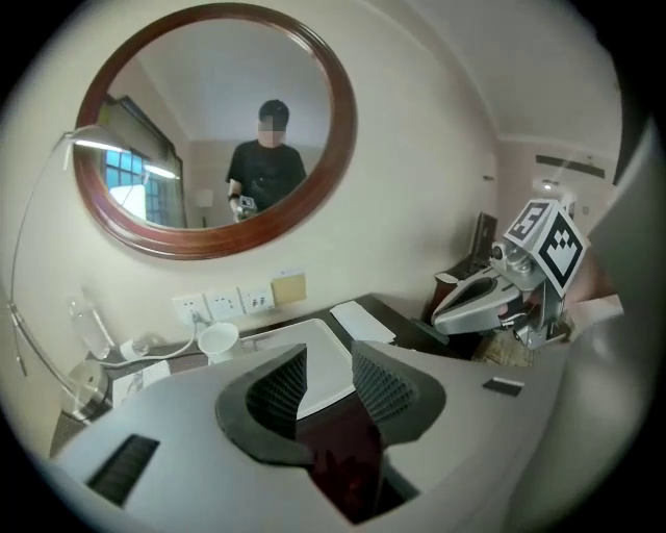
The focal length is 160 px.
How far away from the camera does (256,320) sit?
446mm

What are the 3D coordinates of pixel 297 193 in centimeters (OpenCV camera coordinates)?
(-8.3, -18.2, 38.0)

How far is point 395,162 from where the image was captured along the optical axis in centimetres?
52.6

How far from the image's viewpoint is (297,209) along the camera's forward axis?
0.390 meters

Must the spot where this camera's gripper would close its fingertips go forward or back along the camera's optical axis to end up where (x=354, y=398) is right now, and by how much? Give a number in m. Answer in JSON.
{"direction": "forward", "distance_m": 0.155}

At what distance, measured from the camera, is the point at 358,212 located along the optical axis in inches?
20.21

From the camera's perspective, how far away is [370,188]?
0.508 m

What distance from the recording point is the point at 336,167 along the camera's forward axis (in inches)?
16.09

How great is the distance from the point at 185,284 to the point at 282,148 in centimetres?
42.4

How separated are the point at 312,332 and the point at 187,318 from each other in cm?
35.6

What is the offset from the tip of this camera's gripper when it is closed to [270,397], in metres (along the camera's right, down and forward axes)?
(-0.040, 0.018, -0.043)

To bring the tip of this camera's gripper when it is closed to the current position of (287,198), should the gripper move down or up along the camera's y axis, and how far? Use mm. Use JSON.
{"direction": "up", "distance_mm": 219}

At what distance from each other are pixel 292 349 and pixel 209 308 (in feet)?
1.331

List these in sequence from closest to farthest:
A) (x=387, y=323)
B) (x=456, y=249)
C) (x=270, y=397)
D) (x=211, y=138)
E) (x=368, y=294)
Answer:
(x=270, y=397), (x=211, y=138), (x=387, y=323), (x=368, y=294), (x=456, y=249)

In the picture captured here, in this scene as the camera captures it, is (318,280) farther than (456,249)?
No

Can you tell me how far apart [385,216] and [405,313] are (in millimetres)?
658

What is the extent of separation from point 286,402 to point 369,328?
0.425 metres

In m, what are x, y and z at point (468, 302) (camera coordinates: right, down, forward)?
(0.163, 0.045, 0.146)

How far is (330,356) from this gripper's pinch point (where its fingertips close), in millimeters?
299

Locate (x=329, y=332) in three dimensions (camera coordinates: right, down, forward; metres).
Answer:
(-0.001, 0.191, 0.415)

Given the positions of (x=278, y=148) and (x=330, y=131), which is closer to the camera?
(x=278, y=148)

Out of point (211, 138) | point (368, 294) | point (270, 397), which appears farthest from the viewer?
point (368, 294)

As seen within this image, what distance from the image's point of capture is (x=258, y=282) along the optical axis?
0.419 m

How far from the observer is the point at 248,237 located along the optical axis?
1.152ft

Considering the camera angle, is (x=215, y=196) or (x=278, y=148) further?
(x=278, y=148)

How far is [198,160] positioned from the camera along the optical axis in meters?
0.249

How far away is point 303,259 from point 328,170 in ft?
0.882
